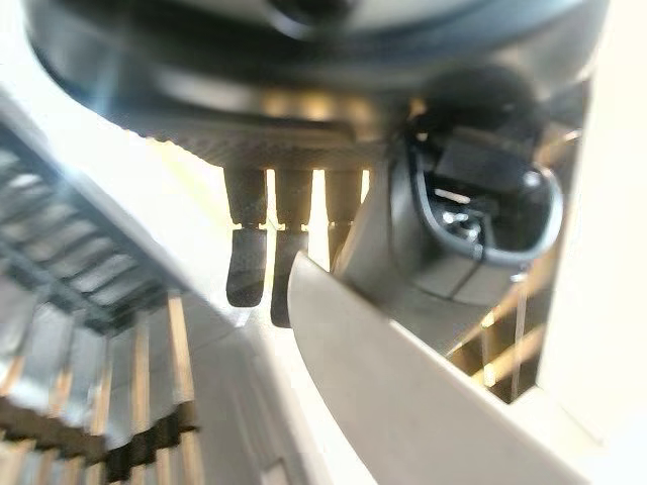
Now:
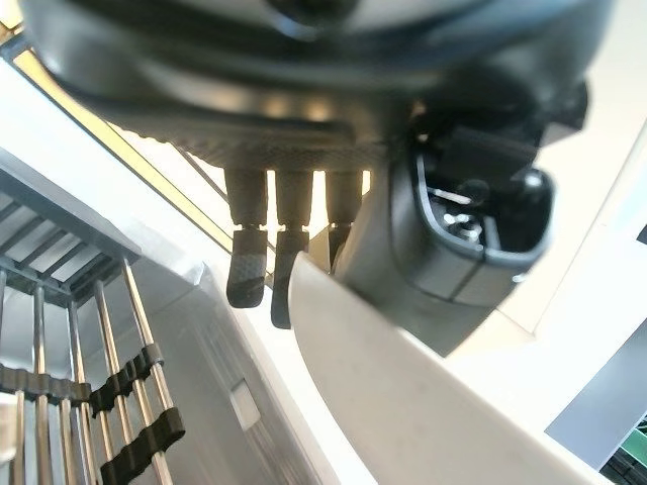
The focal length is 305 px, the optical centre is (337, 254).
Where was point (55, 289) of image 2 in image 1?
[94, 313]
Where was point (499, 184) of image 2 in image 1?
on the gripper
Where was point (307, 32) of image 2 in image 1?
on the gripper
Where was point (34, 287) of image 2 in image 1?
[72, 309]
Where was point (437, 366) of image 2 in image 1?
on the gripper
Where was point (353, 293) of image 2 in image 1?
on the gripper
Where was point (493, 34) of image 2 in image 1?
on the gripper
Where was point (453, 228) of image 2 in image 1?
on the gripper
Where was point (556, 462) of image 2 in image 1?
on the gripper
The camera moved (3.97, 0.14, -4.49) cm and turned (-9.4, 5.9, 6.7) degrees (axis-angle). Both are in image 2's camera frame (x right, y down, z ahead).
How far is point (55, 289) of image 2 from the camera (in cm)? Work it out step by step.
Same point in image 1: (94, 313)
Lens distortion: small
Without the rotation = (94, 313) rotated by (9.4, -5.9, -6.7) degrees = (52, 297)
Parallax in y = 297 − 289 = 8 px, too small to triangulate
Depth ≈ 27.4 cm
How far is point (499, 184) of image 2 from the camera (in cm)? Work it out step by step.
Same point in image 1: it moves with the camera, so can't triangulate
Depth ≈ 5.7 cm
